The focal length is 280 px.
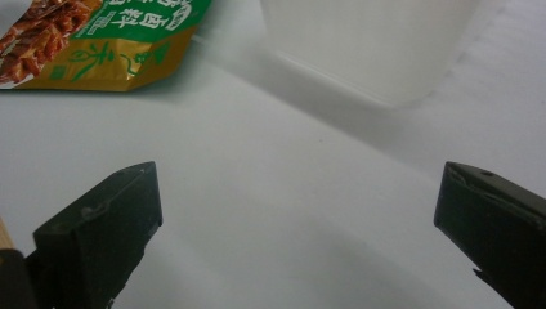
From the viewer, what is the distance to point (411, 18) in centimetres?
13.2

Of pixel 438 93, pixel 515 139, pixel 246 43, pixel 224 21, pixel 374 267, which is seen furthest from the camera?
pixel 224 21

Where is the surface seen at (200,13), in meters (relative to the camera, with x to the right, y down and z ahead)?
(-0.060, -0.118, 0.233)

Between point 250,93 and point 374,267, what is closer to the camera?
point 374,267

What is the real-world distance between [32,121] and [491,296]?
30.3cm

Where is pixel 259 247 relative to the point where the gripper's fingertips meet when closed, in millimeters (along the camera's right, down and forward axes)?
(-15, 40, 28)

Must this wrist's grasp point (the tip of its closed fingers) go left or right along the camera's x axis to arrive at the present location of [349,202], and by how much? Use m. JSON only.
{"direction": "right", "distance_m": 0.032}

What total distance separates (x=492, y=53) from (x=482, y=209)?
191 mm

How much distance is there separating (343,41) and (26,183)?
0.219 metres

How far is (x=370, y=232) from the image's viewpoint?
138 mm

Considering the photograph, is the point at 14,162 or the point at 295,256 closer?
the point at 295,256

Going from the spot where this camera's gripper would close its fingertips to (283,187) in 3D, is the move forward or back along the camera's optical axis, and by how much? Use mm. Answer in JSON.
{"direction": "forward", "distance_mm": 46}

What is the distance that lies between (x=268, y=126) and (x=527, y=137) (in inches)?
5.96

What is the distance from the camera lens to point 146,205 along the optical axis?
0.257ft

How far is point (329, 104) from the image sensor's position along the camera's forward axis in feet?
0.625

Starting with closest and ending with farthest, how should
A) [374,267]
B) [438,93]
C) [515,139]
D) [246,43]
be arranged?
[374,267], [515,139], [438,93], [246,43]

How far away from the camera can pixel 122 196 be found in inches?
2.68

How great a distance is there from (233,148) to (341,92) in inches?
3.36

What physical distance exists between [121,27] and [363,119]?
0.740 ft

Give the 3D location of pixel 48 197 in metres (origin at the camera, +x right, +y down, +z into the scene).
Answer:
(-0.138, 0.027, 0.171)

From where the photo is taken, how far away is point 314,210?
14.8 centimetres

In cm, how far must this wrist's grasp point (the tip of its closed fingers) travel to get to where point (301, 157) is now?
5.7

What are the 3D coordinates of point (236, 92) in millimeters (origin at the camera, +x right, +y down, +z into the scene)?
(-27, -46, 208)

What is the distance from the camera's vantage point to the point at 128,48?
0.237 m

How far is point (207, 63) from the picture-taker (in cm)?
23.1

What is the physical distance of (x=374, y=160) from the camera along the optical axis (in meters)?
0.162

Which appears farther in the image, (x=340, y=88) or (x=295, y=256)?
(x=340, y=88)
